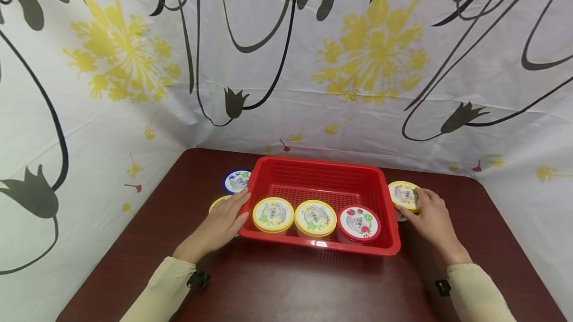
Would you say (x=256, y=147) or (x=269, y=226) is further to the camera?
(x=256, y=147)

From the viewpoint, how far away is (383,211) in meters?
0.541

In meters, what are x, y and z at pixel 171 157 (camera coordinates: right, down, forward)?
(-0.369, -0.012, 0.727)

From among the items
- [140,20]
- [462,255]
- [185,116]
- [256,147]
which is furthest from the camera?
[256,147]

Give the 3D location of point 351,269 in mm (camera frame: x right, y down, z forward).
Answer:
(149, 275, 524)

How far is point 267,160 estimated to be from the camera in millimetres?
640

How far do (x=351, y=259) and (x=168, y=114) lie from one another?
0.638 metres

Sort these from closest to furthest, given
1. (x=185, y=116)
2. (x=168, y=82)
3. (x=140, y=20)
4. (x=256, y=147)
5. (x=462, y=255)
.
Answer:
1. (x=462, y=255)
2. (x=140, y=20)
3. (x=168, y=82)
4. (x=185, y=116)
5. (x=256, y=147)

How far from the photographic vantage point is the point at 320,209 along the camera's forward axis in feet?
1.765

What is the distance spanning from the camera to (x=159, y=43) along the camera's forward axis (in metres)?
0.527

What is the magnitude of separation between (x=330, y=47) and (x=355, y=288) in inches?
22.92

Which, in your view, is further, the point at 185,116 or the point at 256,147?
the point at 256,147

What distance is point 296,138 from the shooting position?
71.3cm

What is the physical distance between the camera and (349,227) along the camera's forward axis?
51.0 centimetres

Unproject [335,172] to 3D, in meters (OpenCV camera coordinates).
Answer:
(0.137, 0.036, 0.643)

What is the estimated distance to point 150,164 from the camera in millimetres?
643

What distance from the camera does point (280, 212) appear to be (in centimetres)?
53.2

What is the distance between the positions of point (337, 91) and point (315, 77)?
0.229 ft

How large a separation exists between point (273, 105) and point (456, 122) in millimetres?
486

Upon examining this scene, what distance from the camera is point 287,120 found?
2.165 ft

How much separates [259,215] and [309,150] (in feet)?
1.055

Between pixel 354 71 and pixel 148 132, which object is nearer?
pixel 354 71

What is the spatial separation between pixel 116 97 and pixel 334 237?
63.4cm
